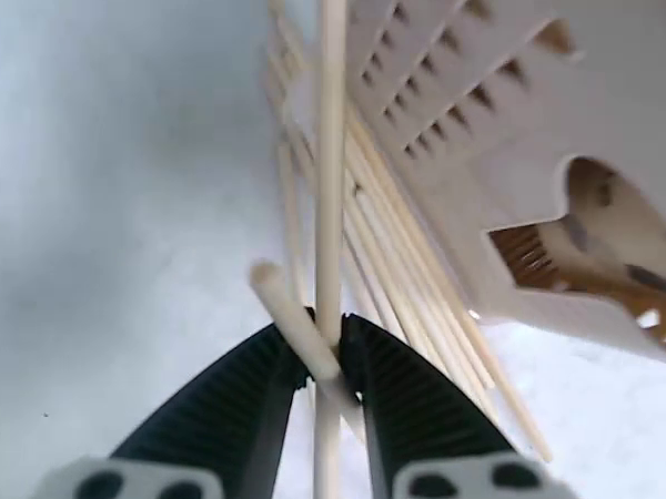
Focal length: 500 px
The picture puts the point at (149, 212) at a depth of 8.1 inches.
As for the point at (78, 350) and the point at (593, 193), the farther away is the point at (78, 350).
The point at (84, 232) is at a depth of 7.9 inches.
